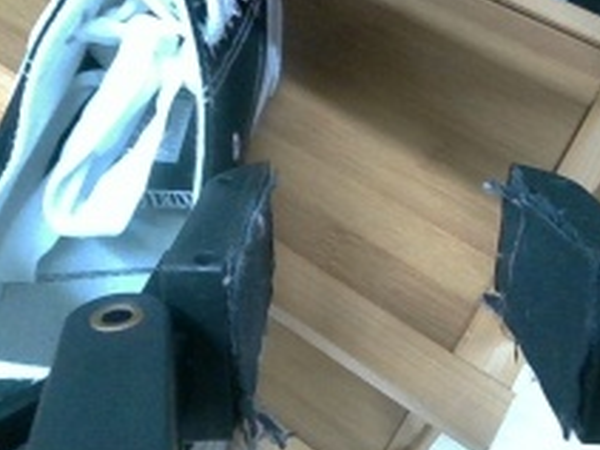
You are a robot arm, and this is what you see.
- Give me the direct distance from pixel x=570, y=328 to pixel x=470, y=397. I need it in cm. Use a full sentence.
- A string stretched from pixel x=570, y=328 to pixel x=470, y=397 would measure 11.1 cm.
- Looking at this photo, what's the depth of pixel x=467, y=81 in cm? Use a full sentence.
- Pixel x=467, y=81 is at a depth of 26.9 cm.
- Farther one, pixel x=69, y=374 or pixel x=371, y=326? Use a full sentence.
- Depth comparison of pixel x=69, y=374 and pixel x=371, y=326: the farther is pixel x=371, y=326.
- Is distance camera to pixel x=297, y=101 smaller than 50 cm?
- Yes.
